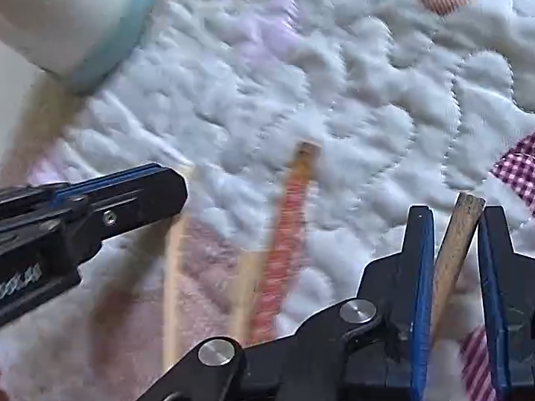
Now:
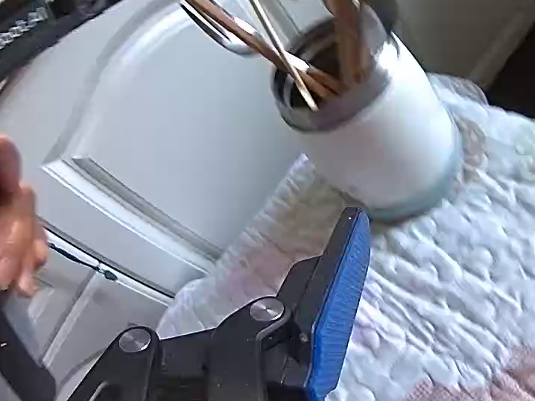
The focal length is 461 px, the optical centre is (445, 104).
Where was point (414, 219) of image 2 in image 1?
[108, 79]
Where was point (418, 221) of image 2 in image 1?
[111, 81]
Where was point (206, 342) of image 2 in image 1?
on the gripper
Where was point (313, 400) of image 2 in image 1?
on the gripper
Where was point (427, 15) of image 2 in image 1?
out of view
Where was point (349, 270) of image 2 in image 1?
on the gripper
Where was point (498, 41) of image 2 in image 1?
out of view
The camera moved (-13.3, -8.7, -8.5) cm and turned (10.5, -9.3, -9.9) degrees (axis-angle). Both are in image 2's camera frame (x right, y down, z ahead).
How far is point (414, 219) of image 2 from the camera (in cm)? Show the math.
Same point in image 1: (108, 79)
Lens distortion: too large to triangulate
Depth by eye ≈ 33.1 cm
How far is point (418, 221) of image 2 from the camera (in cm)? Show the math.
Same point in image 1: (111, 81)
Lens distortion: too large to triangulate
Depth by eye ≈ 32.8 cm
